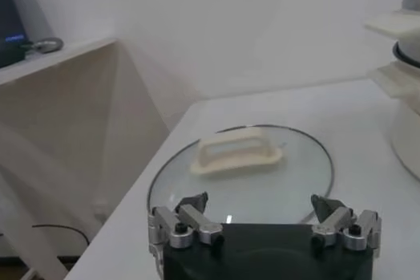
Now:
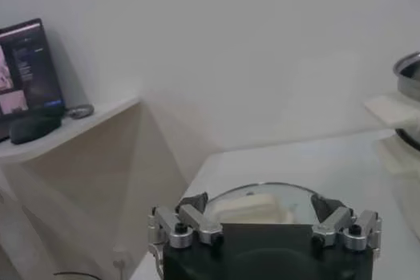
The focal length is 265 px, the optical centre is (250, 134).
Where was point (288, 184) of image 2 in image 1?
[276, 126]
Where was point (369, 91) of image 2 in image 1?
[360, 35]
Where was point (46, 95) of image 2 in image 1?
[3, 27]
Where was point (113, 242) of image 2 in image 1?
[92, 195]
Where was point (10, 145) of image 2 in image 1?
out of view
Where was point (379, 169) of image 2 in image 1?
[367, 111]
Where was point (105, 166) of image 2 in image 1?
[80, 114]
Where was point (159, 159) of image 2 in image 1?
[138, 106]
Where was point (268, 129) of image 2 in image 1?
[254, 75]
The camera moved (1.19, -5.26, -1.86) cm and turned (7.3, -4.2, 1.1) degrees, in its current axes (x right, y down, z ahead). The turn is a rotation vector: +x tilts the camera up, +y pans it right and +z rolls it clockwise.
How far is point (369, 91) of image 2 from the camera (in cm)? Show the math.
In image 1: (360, 35)
Lens distortion: small
With the camera's turn undone = (360, 35) rotated by (-7.3, 4.2, -1.1) degrees = (377, 67)
Parallax in y = 67 − 91 = -24 px
Pixels from centre = 67 − 134 = -67 px
Depth = (focal length × move down − pixels from centre × move ahead) / parallax = (265 × (-5.26) − (-67) × (-1.86)) / (-24) = (-1393.9 − 124.62) / (-24) = -1518.52 / (-24) = 63.3 cm
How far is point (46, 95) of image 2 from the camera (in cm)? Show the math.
In image 1: (3, 27)
Lens distortion: small
With the camera's turn undone = (3, 27) rotated by (-7.3, 4.2, -1.1) degrees = (44, 74)
Parallax in y = 74 − 95 = -21 px
Pixels from centre = 74 − 134 = -60 px
Depth = (focal length × move down − pixels from centre × move ahead) / parallax = (265 × (-5.26) − (-60) × (-1.86)) / (-21) = (-1393.9 − 111.6) / (-21) = -1505.5 / (-21) = 71.7 cm
